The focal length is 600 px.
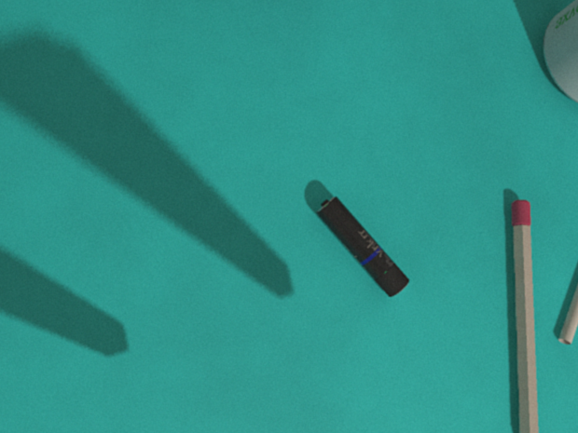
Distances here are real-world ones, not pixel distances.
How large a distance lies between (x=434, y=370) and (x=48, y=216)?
0.155m

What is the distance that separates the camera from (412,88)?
261 millimetres

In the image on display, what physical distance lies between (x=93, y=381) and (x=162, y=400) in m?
0.024

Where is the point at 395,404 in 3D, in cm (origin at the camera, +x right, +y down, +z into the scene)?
(4.1, 7.2, 22.7)

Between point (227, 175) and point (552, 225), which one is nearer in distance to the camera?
point (227, 175)

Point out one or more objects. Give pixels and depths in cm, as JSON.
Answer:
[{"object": "battery", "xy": [363, 247], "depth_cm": 22.7}, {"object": "pencil", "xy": [525, 331], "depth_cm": 24.1}]

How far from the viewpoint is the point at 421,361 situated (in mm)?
234

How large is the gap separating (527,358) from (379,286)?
68 mm

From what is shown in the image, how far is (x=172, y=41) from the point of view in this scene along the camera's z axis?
0.237 m

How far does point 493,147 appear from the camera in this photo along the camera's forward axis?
26.6 cm

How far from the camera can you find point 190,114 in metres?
0.232

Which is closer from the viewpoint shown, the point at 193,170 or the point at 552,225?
the point at 193,170

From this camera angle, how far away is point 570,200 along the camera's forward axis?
270mm

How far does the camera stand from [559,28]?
271mm

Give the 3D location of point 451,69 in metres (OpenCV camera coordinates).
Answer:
(0.073, -0.066, 0.269)

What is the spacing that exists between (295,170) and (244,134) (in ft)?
0.080

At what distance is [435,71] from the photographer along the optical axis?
0.267m
